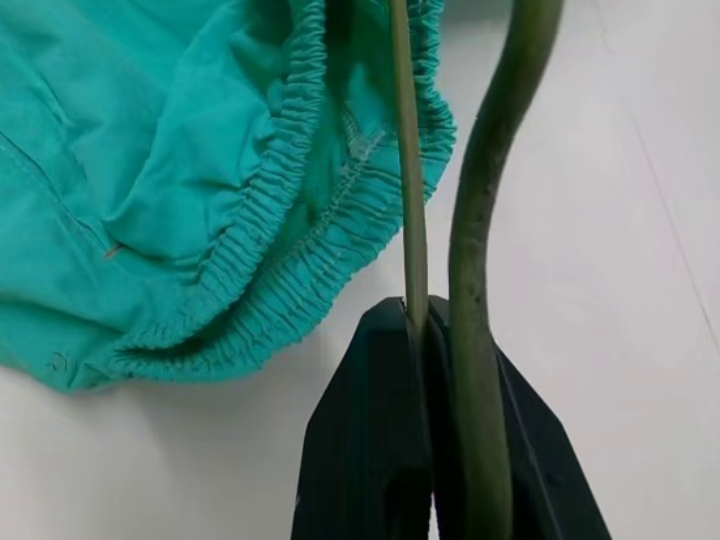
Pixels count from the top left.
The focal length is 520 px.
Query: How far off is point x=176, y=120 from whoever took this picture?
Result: 13.6cm
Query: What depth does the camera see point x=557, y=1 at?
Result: 5.7cm
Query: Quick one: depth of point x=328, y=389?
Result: 7.0cm
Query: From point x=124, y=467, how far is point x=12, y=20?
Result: 12.9cm
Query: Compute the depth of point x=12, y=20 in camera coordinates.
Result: 14.0cm
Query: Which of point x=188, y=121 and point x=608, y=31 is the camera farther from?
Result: point x=608, y=31
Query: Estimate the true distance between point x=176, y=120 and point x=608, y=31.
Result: 31.5cm
